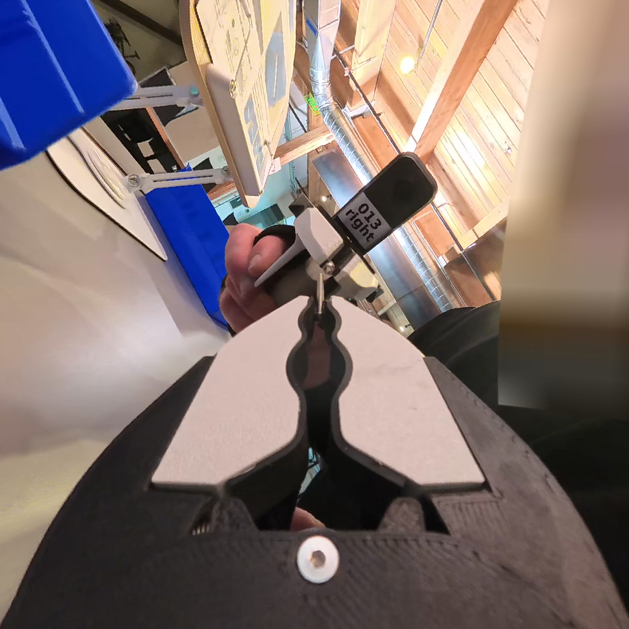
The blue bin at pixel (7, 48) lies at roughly 0.5 ft from the camera.
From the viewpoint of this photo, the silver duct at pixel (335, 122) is 14.6 ft away.
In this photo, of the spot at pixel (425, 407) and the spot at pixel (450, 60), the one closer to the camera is the spot at pixel (425, 407).
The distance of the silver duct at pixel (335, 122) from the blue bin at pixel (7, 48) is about 16.2 ft.
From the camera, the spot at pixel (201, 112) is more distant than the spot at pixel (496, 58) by 6.9 ft.
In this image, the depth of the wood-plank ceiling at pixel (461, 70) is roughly 9.6 ft.
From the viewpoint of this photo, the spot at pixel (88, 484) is 0.2 ft away.
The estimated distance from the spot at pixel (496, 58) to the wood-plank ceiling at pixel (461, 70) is 0.9 ft.
